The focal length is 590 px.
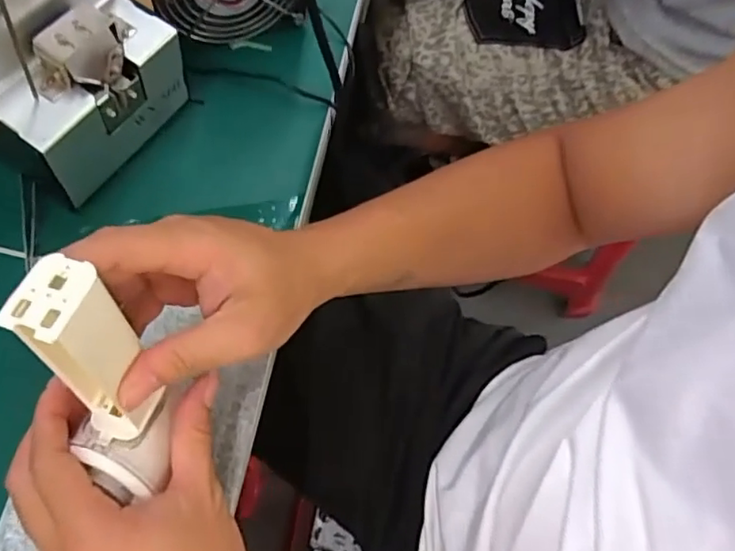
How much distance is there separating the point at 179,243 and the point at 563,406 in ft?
0.768

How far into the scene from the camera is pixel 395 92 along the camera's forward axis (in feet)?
2.467

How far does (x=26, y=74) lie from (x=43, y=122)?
30 millimetres

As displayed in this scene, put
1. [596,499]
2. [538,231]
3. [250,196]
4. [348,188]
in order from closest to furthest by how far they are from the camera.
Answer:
[596,499], [538,231], [250,196], [348,188]

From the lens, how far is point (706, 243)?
0.286m

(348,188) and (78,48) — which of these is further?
(348,188)

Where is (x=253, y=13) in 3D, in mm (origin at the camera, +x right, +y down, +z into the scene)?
(-92, -210, 445)

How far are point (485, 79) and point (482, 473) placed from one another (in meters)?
0.498

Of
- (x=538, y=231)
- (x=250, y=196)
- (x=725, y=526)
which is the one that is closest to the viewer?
(x=725, y=526)

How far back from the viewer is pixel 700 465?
27.5 cm

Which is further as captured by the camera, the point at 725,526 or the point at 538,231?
the point at 538,231

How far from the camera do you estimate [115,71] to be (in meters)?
0.346

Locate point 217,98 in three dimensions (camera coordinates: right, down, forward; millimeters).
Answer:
(-117, -137, 434)

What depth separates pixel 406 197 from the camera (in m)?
0.374

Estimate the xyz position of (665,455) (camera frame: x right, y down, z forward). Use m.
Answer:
(0.126, 0.076, 0.291)

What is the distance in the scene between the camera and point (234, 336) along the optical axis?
0.271 meters

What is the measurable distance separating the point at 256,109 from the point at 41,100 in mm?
160

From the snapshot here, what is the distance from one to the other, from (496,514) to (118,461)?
0.214 metres

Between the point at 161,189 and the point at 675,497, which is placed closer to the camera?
the point at 675,497

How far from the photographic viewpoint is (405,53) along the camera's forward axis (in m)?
0.723

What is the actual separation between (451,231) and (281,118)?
0.169m

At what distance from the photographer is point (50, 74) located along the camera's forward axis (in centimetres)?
33.3

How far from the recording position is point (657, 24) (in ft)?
1.980
